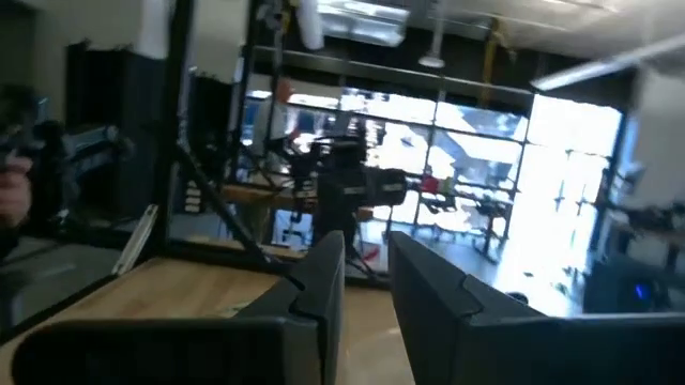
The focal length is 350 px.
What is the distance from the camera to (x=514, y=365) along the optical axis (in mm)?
47

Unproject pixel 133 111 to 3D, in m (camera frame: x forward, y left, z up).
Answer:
(2.740, 1.634, 0.632)

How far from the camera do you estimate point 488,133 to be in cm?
442.8

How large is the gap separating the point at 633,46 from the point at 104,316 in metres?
5.05

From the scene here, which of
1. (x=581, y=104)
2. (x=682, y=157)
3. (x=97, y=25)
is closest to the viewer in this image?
(x=97, y=25)

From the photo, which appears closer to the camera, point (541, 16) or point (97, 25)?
point (97, 25)

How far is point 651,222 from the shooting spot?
127.56 inches

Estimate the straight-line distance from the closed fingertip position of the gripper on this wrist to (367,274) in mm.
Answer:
670

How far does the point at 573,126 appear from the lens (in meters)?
4.20

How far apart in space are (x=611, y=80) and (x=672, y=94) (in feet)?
2.44

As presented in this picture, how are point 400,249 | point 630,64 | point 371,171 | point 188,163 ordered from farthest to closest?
point 630,64
point 188,163
point 371,171
point 400,249

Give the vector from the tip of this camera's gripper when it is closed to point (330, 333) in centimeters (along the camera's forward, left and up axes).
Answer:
(-4.3, 1.2, -0.8)

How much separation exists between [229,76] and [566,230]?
14.198 ft

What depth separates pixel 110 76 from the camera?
8.871 feet

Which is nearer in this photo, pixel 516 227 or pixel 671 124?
pixel 671 124

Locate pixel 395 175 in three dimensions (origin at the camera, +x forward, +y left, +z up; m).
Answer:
(0.557, -0.089, 0.025)

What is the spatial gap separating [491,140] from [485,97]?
0.55 m

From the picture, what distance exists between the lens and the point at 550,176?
14.136ft

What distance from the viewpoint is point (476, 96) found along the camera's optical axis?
440.3 cm

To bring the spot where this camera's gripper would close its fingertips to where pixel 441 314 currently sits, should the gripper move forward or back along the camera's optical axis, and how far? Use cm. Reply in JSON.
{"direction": "back", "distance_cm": 4.1}

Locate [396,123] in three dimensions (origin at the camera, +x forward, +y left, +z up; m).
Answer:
(4.449, -0.723, 0.868)

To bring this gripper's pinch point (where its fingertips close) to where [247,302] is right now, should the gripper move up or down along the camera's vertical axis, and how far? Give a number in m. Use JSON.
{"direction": "down", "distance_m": 0.167}

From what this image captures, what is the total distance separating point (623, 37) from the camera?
3.63 m

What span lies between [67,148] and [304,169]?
1.24 m

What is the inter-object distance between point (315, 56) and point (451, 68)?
1.72 m

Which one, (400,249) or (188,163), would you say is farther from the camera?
(188,163)

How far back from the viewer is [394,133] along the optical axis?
4.46 metres
